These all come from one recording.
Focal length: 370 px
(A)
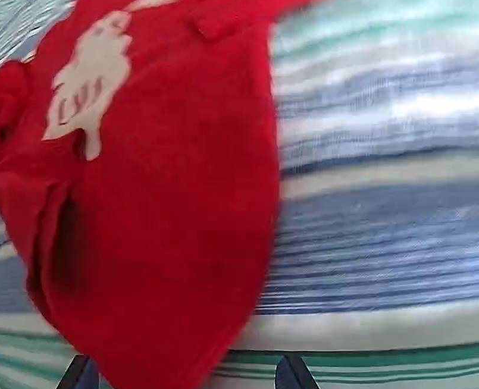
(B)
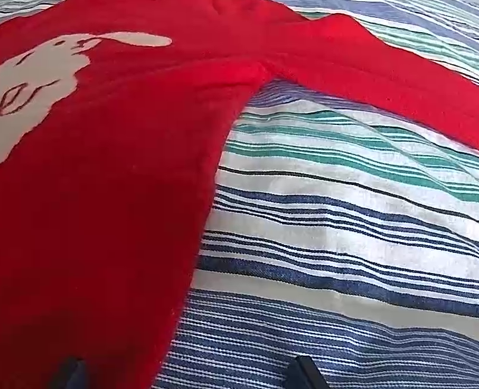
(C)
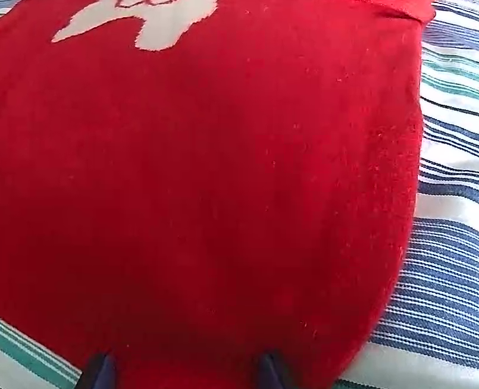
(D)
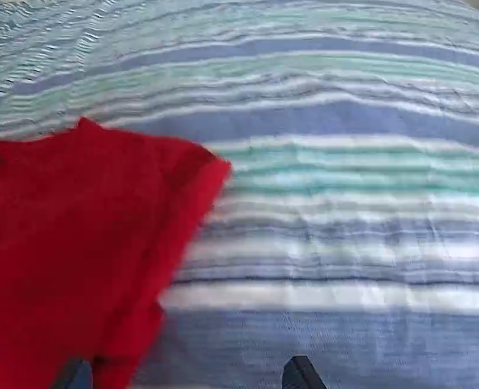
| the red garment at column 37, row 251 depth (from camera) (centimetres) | 20.9 |
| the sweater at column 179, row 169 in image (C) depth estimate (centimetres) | 14.0 |
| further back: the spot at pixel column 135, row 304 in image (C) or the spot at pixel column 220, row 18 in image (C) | spot at pixel column 220, row 18 in image (C) |
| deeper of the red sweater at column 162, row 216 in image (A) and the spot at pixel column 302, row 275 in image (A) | red sweater at column 162, row 216 in image (A) |
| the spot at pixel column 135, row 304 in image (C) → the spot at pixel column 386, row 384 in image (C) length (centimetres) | 8.4 |
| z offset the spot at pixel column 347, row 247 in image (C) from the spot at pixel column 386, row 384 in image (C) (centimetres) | 2.4 |
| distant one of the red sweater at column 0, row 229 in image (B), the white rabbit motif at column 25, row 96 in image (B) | white rabbit motif |
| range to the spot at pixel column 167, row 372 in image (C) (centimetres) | 10.1 |
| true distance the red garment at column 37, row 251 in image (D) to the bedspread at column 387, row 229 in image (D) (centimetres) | 22.1 |
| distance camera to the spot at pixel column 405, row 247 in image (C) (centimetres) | 11.6 |
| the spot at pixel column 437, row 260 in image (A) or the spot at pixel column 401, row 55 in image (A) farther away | spot at pixel column 401, row 55 in image (A) |
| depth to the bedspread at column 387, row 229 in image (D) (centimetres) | 21.0 |
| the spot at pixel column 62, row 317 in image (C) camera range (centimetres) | 11.2 |
